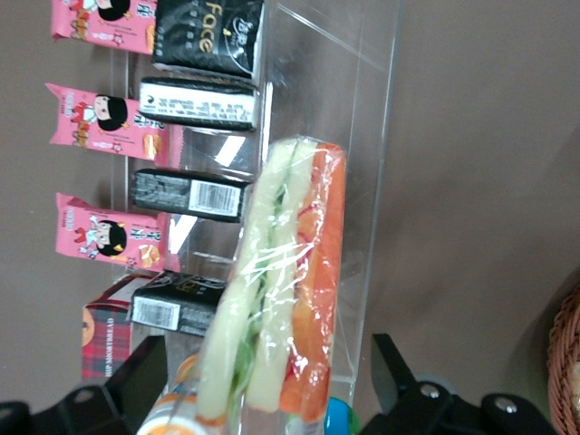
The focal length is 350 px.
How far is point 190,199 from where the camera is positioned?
0.23 m

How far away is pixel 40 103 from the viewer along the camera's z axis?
1.209 ft

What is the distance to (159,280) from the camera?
0.26 metres

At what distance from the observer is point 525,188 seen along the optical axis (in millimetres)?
351

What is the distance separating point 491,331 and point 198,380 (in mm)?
361

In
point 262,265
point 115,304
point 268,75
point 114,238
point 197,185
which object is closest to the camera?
point 262,265

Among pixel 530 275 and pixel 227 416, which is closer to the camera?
pixel 227 416

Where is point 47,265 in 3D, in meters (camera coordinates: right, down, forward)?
(-0.283, 0.054, 0.398)

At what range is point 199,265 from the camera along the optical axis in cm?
38.1

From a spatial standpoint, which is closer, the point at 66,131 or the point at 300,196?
the point at 300,196

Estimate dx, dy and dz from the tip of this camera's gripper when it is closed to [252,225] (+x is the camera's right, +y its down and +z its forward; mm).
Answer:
(-10, -50, 12)

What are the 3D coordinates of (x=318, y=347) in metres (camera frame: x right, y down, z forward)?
(0.010, 0.052, 0.140)

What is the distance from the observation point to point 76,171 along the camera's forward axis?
0.38 metres

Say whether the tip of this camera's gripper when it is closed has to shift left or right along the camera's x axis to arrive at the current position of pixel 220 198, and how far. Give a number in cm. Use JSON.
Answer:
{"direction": "left", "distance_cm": 3.7}

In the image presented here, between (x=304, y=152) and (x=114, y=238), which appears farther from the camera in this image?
(x=114, y=238)

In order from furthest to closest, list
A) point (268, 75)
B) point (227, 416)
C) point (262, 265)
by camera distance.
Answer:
point (268, 75), point (262, 265), point (227, 416)

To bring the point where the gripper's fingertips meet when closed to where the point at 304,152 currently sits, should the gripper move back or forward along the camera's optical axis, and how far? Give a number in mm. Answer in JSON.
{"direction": "forward", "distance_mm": 37}

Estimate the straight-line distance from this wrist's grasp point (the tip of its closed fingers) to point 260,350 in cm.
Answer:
2.3

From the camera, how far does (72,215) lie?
314 mm

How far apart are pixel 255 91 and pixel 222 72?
4.0cm

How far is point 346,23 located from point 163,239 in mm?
270

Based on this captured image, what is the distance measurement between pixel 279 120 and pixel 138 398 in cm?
29.1

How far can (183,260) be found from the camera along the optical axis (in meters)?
0.38

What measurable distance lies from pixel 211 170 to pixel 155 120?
0.14 meters

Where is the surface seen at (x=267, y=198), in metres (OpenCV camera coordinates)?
(-0.013, -0.010, 0.175)

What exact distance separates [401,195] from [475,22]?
17.8 centimetres

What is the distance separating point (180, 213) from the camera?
0.23m
